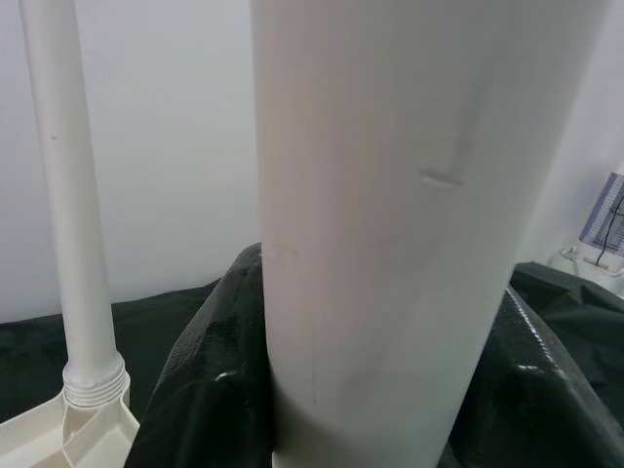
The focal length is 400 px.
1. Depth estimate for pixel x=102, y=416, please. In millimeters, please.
335 mm.
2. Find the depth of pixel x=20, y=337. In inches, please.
17.6 in.
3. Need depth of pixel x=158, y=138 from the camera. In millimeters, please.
507 mm.
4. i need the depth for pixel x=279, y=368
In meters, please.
0.060 m.
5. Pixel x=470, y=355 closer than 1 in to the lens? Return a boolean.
False
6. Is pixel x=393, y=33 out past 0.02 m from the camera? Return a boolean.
True
